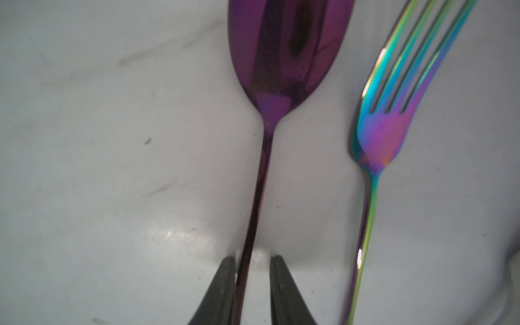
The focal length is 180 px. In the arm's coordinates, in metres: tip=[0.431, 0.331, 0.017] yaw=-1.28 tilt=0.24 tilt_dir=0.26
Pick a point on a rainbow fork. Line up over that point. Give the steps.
Rainbow fork: pixel (387, 107)
Spot straight below the gripper: (256, 266)
Error right in the image ~ 0.052 m
Error up in the image ~ 0.074 m
Image right, in the arm's axes = (cos(yaw), sin(yaw)) = (cos(-1.28), sin(-1.28)) = (0.287, -0.958)
Image up, in the arm's axes = (-sin(yaw), cos(yaw)) = (0.958, 0.287)
Move = error right * image right + error up * image up = 0.052 * (0.287, -0.958) + 0.074 * (0.958, 0.287) = (0.086, -0.029) m
Target = tip + move = (0.431, 0.331) + (0.086, -0.029) = (0.517, 0.302) m
Length of the move = sqrt(0.086**2 + (-0.029)**2) = 0.091 m
Lined up before moving (within 0.02 m)? 0.091 >= 0.02, so no
